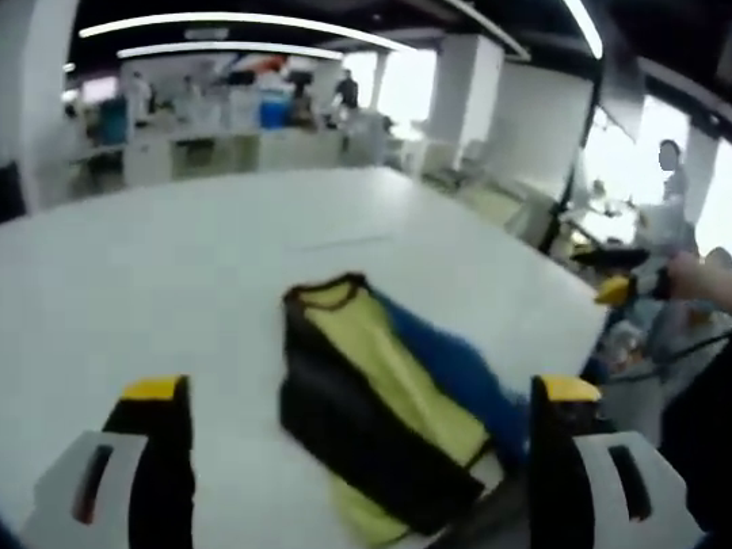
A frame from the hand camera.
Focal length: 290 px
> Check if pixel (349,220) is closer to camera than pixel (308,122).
yes
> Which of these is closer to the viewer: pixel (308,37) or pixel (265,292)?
pixel (265,292)
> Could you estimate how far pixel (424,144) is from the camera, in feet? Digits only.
10.3
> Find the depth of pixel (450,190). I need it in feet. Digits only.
12.5
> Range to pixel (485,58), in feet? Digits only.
10.8
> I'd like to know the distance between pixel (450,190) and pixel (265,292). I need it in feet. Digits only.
12.5
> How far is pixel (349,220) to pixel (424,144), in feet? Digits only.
9.3
